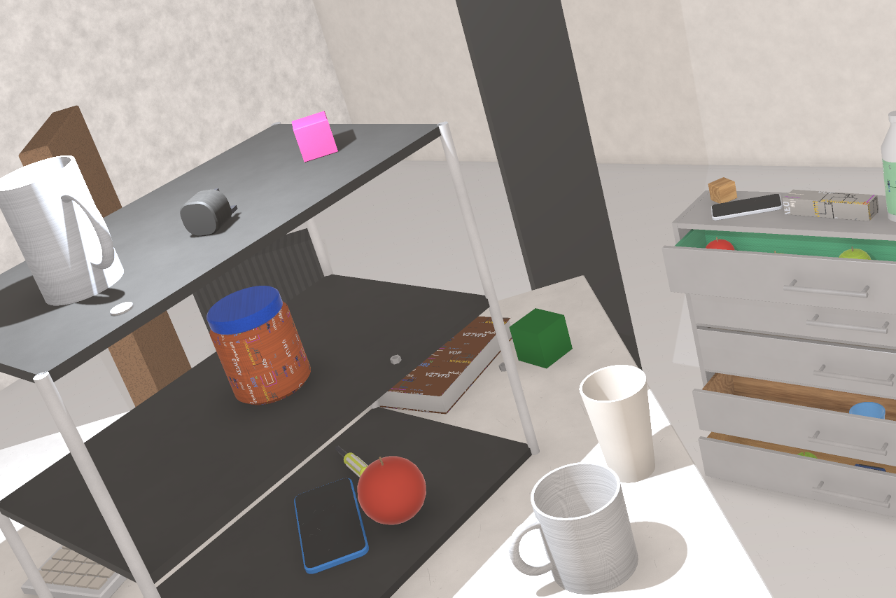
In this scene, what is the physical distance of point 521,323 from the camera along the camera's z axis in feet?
4.818

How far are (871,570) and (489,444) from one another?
4.304ft

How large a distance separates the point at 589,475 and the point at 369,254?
3444 millimetres

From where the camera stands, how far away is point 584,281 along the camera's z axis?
1.647 metres

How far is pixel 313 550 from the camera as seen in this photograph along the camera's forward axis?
120.7 centimetres

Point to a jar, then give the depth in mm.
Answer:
(258, 345), 1083 mm

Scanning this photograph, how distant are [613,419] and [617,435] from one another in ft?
0.076

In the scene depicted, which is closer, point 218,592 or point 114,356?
point 218,592

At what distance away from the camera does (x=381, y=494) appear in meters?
1.183

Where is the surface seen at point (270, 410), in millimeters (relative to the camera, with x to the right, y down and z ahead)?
(-179, 113, 1104)

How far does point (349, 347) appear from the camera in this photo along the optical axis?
1.181 m

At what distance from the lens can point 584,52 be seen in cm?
446.1

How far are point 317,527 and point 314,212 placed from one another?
0.417m

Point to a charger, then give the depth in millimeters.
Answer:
(206, 212), 986 millimeters

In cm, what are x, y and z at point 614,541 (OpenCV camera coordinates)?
(15.9, 23.0, 103.8)

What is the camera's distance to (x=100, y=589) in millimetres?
1255

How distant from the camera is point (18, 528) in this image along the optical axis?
1451mm

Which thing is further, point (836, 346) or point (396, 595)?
point (836, 346)

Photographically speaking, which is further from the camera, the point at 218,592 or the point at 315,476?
the point at 315,476
